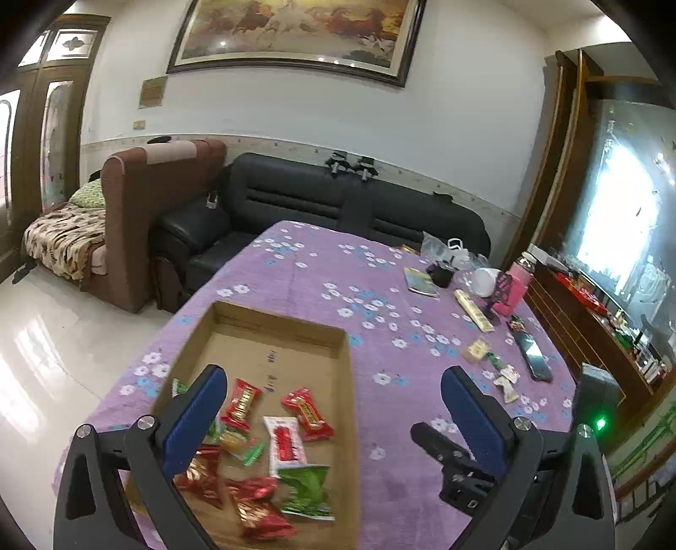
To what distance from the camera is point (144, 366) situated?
25.1 cm

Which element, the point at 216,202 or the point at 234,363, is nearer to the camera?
the point at 234,363

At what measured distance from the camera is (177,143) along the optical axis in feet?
3.51

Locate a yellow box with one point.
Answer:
(475, 351)

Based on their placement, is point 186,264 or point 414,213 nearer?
point 186,264

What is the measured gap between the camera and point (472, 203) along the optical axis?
1.63 metres

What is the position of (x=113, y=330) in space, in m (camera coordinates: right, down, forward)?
(-1.222, 0.211, 1.041)

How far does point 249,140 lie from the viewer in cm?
154.5

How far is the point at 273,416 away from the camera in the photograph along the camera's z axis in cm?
26.1

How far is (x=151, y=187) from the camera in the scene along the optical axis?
3.181 feet

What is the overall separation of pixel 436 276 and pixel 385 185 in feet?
3.48

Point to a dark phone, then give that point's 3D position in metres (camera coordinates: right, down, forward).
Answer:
(530, 348), at (0.467, 0.135, 0.480)

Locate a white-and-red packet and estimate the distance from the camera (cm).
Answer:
[285,440], 22.8 cm

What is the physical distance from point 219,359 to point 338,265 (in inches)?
15.22

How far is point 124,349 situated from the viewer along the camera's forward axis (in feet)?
3.22

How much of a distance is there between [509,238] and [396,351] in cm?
191.1

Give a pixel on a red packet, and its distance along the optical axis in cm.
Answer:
(308,413), 26.1 cm

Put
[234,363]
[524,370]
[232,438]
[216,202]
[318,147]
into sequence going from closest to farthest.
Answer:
1. [232,438]
2. [234,363]
3. [524,370]
4. [216,202]
5. [318,147]

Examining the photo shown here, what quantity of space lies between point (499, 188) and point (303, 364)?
1.95 metres

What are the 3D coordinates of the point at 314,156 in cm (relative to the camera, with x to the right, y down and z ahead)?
(-13.1, -91.5, 158.7)

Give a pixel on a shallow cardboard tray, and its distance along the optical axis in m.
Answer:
[278, 325], 0.364 m

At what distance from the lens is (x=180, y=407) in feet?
0.25

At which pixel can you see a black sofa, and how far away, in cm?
(338, 203), 148.6 cm
